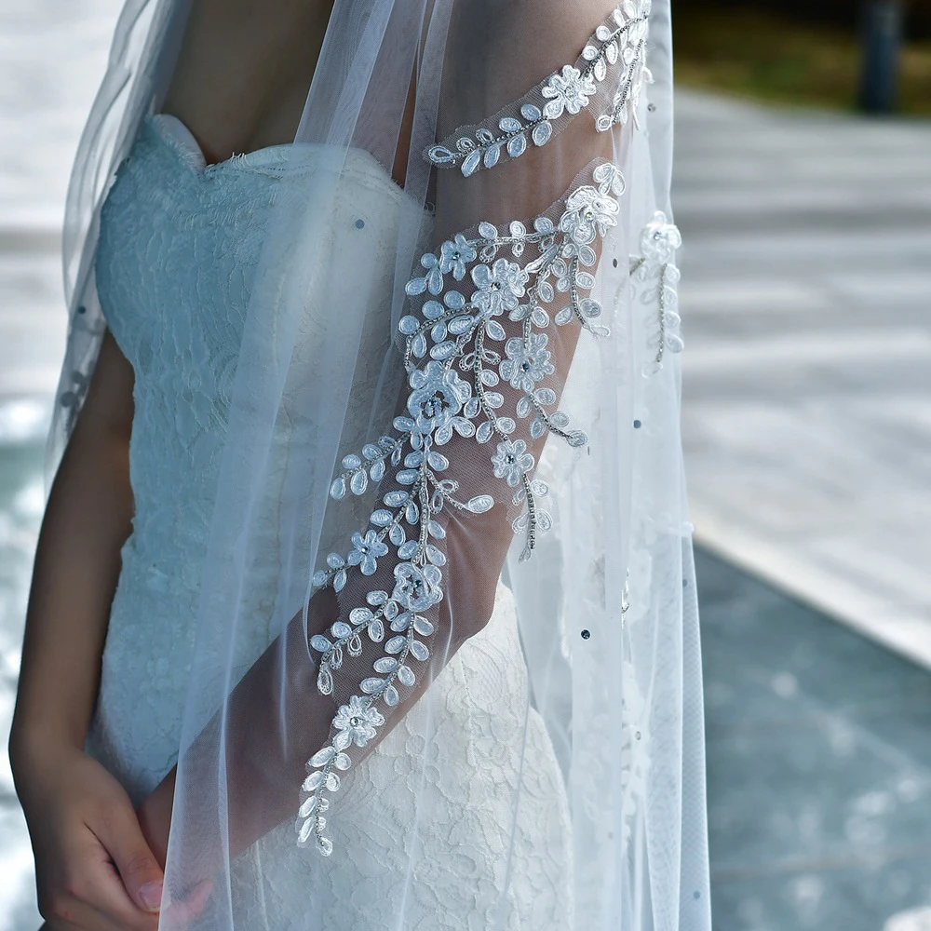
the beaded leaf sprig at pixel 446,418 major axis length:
36 cm.
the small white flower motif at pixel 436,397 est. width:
3 cm.
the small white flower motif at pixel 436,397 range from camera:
97 cm.
